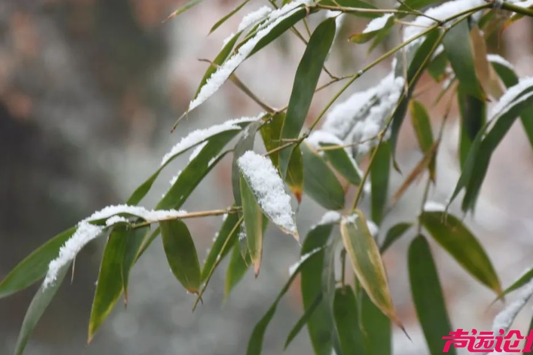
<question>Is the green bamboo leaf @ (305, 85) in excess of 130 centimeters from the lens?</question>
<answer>no</answer>
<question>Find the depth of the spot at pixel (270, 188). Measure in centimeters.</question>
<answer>52.0 centimeters</answer>
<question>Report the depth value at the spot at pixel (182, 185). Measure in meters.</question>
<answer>0.625 meters</answer>
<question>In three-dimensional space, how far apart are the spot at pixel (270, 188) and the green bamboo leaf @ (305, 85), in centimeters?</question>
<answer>7.0 centimeters</answer>
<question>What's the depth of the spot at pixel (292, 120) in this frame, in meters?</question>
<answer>0.546 meters</answer>
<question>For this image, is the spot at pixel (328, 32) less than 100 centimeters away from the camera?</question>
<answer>yes</answer>
